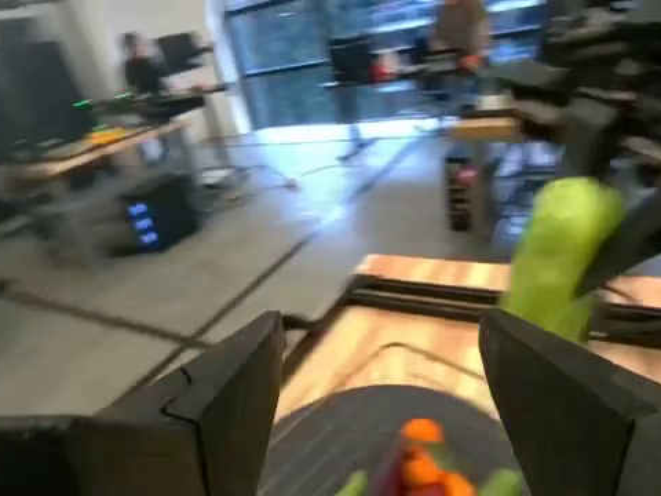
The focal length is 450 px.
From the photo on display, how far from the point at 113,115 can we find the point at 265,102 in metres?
2.274

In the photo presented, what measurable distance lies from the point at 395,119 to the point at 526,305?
519.6cm

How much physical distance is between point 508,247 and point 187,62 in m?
3.639

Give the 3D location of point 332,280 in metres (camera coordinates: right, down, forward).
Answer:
(0.014, 0.192, 2.652)

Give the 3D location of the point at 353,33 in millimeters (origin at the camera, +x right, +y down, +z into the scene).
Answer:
(258, -2404, 5008)

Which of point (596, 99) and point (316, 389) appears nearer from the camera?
point (596, 99)

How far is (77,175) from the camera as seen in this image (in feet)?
11.550

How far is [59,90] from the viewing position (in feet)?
13.302

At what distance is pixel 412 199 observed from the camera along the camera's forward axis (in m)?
3.588

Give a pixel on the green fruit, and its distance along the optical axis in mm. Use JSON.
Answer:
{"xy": [563, 256], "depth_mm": 197}

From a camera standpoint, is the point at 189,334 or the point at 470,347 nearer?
the point at 470,347

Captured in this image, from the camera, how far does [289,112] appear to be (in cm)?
581.7

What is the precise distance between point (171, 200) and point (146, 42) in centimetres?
197.0

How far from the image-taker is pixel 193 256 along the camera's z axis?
134.57 inches

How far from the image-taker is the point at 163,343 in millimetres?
2402

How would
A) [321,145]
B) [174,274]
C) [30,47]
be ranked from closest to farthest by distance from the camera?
1. [174,274]
2. [30,47]
3. [321,145]

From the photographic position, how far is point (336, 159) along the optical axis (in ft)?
16.450

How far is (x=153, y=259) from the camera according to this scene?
138.59 inches
